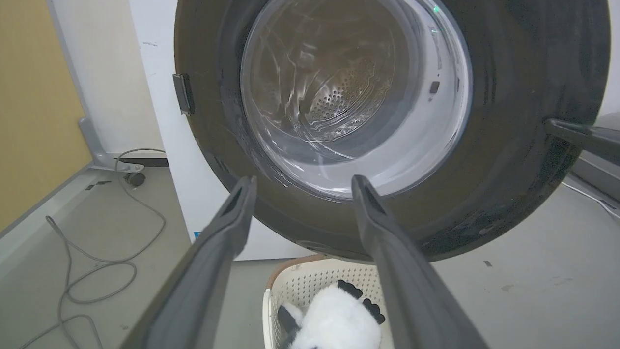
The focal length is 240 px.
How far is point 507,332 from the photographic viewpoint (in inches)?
21.07

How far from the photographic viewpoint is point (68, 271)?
1.970 feet

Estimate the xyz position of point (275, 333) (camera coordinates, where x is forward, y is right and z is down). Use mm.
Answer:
(429, -61, 283)

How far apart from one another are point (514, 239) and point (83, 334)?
120.0 cm

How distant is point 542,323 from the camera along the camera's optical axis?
55.1 centimetres

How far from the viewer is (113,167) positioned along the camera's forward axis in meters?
0.92

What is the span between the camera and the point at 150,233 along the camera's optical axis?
0.73m

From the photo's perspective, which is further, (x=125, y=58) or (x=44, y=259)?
(x=125, y=58)

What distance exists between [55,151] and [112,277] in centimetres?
48.9

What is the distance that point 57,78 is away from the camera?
28.54 inches

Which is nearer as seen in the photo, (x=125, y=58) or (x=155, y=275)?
(x=155, y=275)

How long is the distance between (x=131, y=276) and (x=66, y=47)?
2.590 ft

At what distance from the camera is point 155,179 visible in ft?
3.13

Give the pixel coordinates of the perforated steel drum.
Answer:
(339, 99)

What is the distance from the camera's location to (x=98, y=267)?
61.9cm

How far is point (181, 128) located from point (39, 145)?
25.89 inches

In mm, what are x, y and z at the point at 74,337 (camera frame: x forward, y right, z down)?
(476, -496, 345)

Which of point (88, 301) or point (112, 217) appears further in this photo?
point (112, 217)
